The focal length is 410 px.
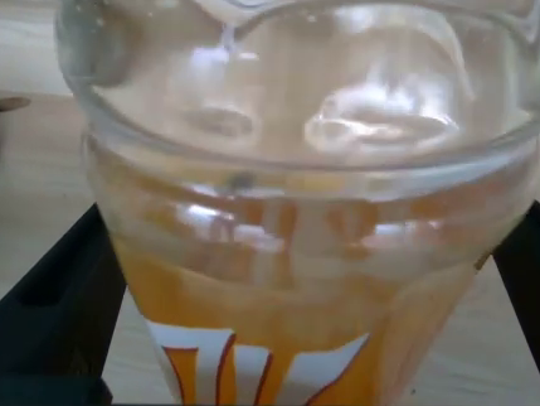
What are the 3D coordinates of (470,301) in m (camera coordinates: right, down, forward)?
(0.115, 0.057, 0.235)

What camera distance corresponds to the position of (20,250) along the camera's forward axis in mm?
287

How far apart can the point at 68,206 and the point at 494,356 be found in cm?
30.4

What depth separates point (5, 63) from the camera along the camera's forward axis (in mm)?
523

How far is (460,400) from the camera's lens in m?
0.189

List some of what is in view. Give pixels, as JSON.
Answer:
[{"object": "bottle", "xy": [310, 162]}]

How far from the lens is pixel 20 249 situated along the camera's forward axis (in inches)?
11.35

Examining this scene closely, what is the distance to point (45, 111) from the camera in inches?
19.17

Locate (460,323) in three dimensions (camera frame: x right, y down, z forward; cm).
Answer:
(10.4, 6.6, 22.4)

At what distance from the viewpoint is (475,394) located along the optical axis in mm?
192

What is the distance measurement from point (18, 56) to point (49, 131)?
0.147 metres

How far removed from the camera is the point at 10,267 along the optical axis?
0.898 feet

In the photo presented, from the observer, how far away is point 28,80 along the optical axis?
1.731ft
